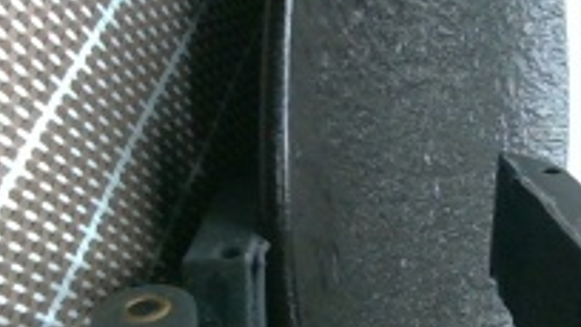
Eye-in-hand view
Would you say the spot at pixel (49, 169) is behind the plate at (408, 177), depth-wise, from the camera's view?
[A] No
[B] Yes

A

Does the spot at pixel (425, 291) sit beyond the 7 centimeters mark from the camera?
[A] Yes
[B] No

A

